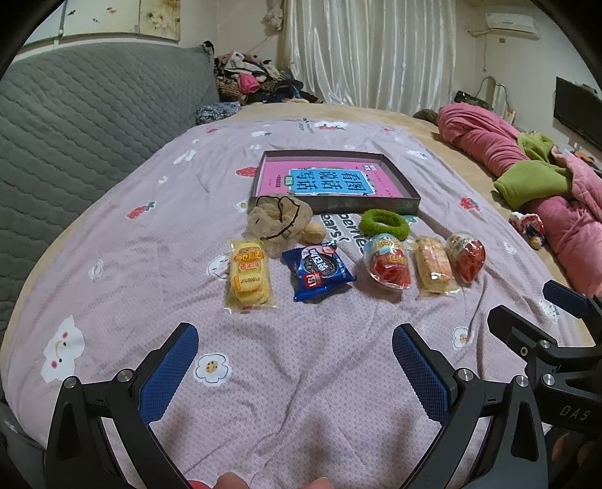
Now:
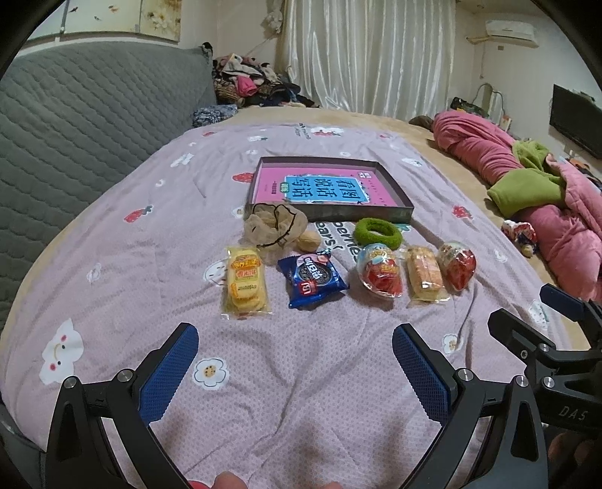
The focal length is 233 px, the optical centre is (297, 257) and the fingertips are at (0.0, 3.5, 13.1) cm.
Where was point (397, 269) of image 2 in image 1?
[405, 260]
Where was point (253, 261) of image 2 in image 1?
[256, 253]
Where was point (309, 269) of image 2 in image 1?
[314, 261]
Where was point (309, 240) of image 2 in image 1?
[314, 232]
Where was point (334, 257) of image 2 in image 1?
[340, 249]
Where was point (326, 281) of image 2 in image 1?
[332, 273]
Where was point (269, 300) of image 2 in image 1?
[273, 293]
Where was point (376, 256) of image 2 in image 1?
[383, 246]
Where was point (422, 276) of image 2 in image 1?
[431, 267]
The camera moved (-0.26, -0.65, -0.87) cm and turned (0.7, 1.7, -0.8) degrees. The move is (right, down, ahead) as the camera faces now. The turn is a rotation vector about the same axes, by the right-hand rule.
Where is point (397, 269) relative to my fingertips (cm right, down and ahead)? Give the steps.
Same point in image 1: (405, 260)
Lens distortion: small
With the camera's turn undone = (405, 260) rotated by (-0.7, -1.7, 0.8) degrees = (397, 264)
Parallax in y = 264 − 269 = -5 px, too small to triangulate
Depth by eye ≈ 25.4 cm
Right of the camera ≈ 11.7 cm
Down from the camera ≈ 1.4 cm
Offset = (right, down, depth) − fingertips = (11.7, 1.4, 25.4) − (0.0, 3.5, 13.1) = (11.7, -2.1, 12.3) cm
Would the fingertips close on that exact spot? no
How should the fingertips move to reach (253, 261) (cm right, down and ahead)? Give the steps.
Same point in image 1: (256, 253)
Lens distortion: small
With the camera's turn undone = (256, 253) rotated by (-0.7, -1.7, 0.8) degrees = (249, 255)
Parallax in y = 255 − 261 = -6 px, too small to triangulate
Depth by eye ≈ 27.9 cm
Right of the camera = (x − centre x) × depth ÷ focal length = (253 − 297) × 27.9 ÷ 233 = -5.3 cm
Down from the camera = (y − centre y) × depth ÷ focal length = (261 − 257) × 27.9 ÷ 233 = 0.5 cm
Offset = (right, down, depth) − fingertips = (-5.3, 0.5, 27.9) − (0.0, 3.5, 13.1) = (-5.3, -3.0, 14.8) cm
Would the fingertips close on that exact spot? no
